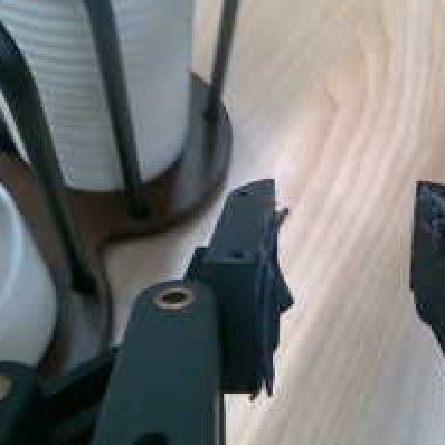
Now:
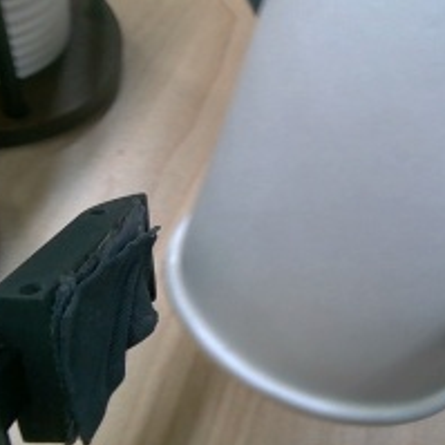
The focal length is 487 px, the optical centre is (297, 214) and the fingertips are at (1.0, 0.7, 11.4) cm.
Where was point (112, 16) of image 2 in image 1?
[226, 113]
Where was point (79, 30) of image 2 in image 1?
[195, 130]
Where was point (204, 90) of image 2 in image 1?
[302, 183]
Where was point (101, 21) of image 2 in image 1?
[215, 121]
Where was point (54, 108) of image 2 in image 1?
[171, 207]
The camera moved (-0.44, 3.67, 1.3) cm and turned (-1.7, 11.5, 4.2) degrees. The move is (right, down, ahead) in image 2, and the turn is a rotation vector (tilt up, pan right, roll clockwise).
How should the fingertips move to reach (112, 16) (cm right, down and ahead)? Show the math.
Match in image 1: (226, 113)
Lens distortion: small
Without the rotation = (226, 113) rotated by (1.7, -11.5, -4.2) degrees = (113, 102)
Shift in y = 102 - 16 = 86 px
Pixels from centre = 102 - 214 = -112 px
Depth = (focal length * move down - pixels from centre * move ahead) / shift = (487 * 3.67 - (-112) * 1.3) / 86 = (1787.29 - (-145.6)) / 86 = 1932.89 / 86 = 22.5 cm
Right of the camera = (x - centre x) * depth / focal length = (112 - 297) * 22.5 / 487 = -8.5 cm
Down from the camera = (y - centre y) * depth / focal length = (16 - 214) * 22.5 / 487 = -9.1 cm
From the fingertips = (right, down, depth) - fingertips = (-8.5, -9.1, 22.5) - (1.0, 0.7, 11.4) = (-9.5, -9.8, 11.1) cm
Between the fingers? no
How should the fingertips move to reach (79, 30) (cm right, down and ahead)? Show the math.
Match in image 1: (195, 130)
Lens distortion: small
Without the rotation = (195, 130) rotated by (1.7, -11.5, -4.2) degrees = (79, 121)
Shift in y = 121 - 30 = 91 px
Pixels from centre = 121 - 214 = -93 px
Depth = (focal length * move down - pixels from centre * move ahead) / shift = (487 * 3.67 - (-93) * 1.3) / 91 = (1787.29 - (-120.9)) / 91 = 1908.19 / 91 = 21.0 cm
Right of the camera = (x - centre x) * depth / focal length = (79 - 297) * 21.0 / 487 = -9.4 cm
Down from the camera = (y - centre y) * depth / focal length = (30 - 214) * 21.0 / 487 = -7.9 cm
From the fingertips = (right, down, depth) - fingertips = (-9.4, -7.9, 21.0) - (1.0, 0.7, 11.4) = (-10.4, -8.6, 9.6) cm
Between the fingers? no
